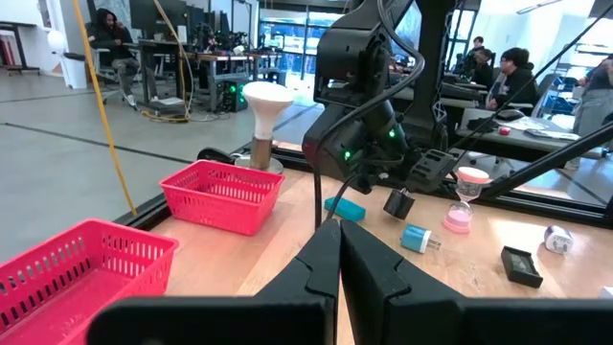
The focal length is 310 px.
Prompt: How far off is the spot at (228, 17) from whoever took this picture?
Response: 3.98 m

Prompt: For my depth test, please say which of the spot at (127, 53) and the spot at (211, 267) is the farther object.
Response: The spot at (127, 53)

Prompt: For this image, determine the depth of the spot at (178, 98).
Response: 4.04 m

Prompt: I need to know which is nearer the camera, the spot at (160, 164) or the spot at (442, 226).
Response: The spot at (442, 226)

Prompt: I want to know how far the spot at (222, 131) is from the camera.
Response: 3.72 m

